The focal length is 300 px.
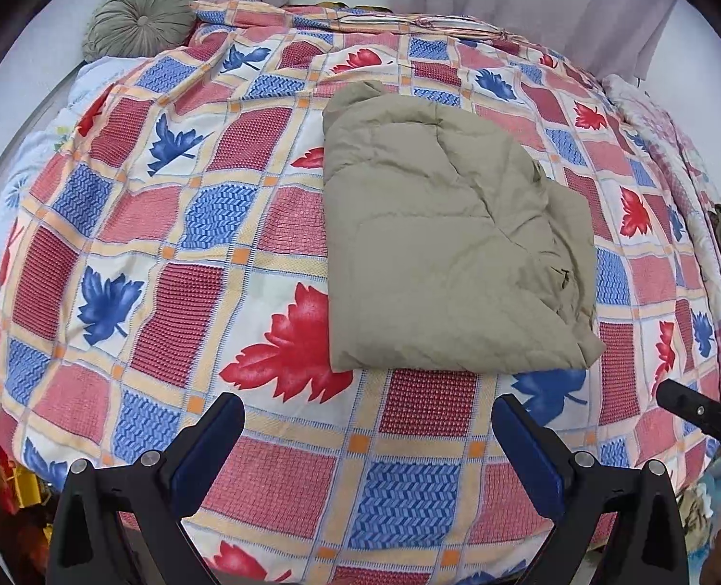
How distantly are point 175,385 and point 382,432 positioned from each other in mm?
221

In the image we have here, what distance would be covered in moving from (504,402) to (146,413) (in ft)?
1.122

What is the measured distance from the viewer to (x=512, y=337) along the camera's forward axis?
0.207m

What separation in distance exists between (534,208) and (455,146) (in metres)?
0.101

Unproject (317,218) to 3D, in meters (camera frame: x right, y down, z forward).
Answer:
(-0.051, -0.089, 0.348)

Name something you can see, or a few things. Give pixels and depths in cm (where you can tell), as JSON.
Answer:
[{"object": "pale mauve curtain", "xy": [579, 19]}, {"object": "bed", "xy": [278, 481], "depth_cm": 23.7}, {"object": "folded khaki quilted jacket", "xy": [440, 241], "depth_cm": 23.7}, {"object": "round olive pleated cushion", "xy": [136, 22]}]

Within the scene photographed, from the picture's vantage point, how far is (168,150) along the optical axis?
0.376 metres

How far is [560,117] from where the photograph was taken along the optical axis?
49.3 cm

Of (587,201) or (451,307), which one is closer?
(451,307)

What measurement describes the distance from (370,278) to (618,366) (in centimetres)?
39.2

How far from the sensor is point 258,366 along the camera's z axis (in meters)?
0.282

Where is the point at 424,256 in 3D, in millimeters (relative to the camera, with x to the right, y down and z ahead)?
(51, -29, 234)

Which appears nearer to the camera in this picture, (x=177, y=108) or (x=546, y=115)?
(x=177, y=108)

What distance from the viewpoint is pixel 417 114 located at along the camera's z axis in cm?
27.4

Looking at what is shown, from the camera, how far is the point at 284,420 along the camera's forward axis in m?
0.265

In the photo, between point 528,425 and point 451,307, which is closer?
point 528,425

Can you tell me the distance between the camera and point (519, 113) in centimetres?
47.7

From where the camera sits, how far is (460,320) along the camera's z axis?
21.4 cm
